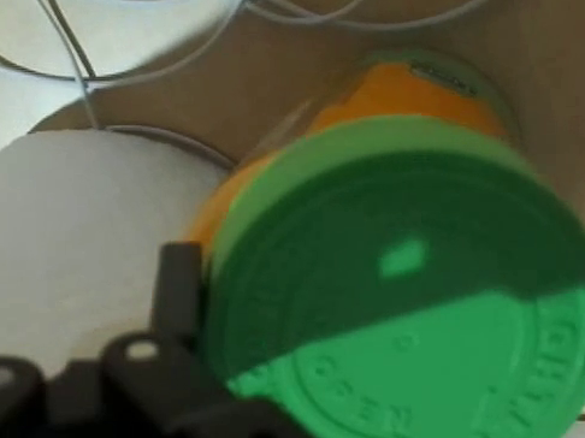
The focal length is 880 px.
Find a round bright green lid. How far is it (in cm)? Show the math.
Position in the image: (407, 284)
Edges: (247, 187), (582, 407)
Apparent size = sqrt((582 - 247)**2 + (407 - 187)**2) = 401 px
Physical size ~ 7.2 cm
Depth = focal length * physical size / apparent size = 880 * 7.2 / 401 = 15.8 cm
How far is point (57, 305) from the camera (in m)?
0.250
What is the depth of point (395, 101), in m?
0.275
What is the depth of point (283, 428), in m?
0.096
